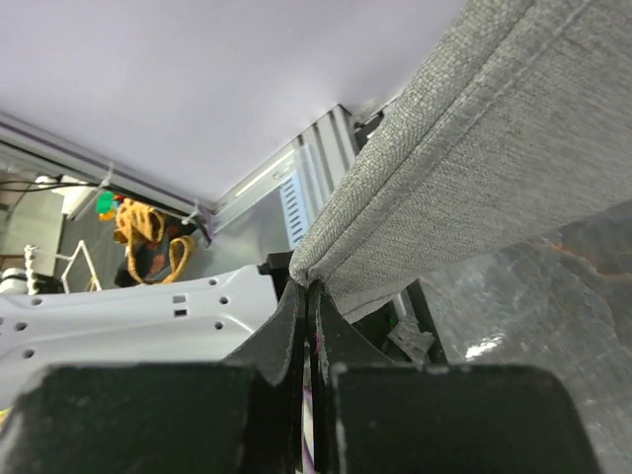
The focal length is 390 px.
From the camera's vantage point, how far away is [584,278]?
29.2cm

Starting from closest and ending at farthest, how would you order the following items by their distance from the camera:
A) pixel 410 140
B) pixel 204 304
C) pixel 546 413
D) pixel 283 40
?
1. pixel 546 413
2. pixel 410 140
3. pixel 204 304
4. pixel 283 40

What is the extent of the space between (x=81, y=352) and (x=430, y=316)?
0.283 metres

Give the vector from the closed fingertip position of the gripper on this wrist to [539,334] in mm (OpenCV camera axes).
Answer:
(179, 55, 151)

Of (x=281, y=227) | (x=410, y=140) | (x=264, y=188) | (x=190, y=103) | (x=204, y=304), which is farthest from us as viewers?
(x=264, y=188)

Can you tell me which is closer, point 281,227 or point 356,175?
point 356,175

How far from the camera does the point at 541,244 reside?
1.046 feet

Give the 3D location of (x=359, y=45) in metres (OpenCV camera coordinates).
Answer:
(0.056, -0.235, 0.469)

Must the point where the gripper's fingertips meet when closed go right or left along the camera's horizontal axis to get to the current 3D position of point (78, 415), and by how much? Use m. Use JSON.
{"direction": "left", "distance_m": 0.018}

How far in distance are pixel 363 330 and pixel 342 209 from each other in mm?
248

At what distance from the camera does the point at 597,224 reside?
0.297 m

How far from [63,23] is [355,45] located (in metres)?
0.312

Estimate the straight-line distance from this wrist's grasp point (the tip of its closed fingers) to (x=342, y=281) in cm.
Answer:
1.4

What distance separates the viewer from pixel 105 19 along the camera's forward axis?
1.255ft

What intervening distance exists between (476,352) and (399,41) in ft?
1.215

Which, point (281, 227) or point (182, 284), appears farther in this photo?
point (281, 227)

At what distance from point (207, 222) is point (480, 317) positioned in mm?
459

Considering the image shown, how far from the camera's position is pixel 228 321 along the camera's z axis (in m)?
0.258

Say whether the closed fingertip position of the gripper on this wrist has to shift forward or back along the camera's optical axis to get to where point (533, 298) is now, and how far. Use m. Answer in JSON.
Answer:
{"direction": "forward", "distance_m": 0.161}

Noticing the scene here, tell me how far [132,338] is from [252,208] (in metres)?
0.377

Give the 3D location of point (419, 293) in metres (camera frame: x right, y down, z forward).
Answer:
(0.103, 0.055, 0.378)

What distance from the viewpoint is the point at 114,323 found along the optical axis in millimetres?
239

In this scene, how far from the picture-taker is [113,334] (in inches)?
9.31

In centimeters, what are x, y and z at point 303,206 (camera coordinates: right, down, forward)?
(-1.4, -4.2, 52.5)

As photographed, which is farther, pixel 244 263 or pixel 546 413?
pixel 244 263

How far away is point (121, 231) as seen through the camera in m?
0.731

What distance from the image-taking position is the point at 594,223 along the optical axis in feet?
0.980
